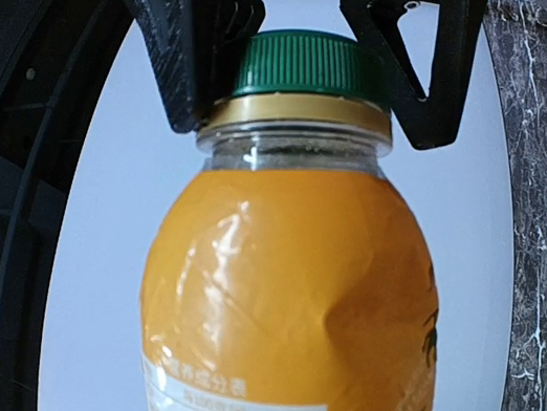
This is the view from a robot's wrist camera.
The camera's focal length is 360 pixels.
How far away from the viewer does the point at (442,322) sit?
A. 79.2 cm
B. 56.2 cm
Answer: B.
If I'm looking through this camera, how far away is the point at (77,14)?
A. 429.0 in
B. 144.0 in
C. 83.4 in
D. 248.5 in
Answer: C.
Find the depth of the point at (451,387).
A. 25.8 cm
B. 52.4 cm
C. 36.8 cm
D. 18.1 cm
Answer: B.
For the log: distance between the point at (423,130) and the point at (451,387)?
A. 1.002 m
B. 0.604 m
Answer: B.
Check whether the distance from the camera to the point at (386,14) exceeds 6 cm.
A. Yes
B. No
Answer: A.
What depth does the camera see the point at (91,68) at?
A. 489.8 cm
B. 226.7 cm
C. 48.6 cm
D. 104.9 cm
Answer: B.
